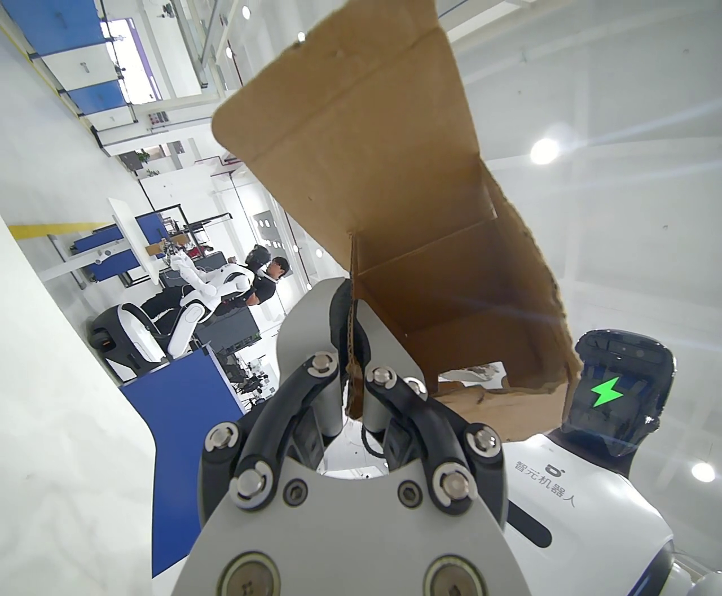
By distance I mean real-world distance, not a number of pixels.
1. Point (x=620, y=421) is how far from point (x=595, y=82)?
4.527 m.
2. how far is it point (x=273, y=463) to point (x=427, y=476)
0.036 m.
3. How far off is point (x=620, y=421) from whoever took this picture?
0.432 m.
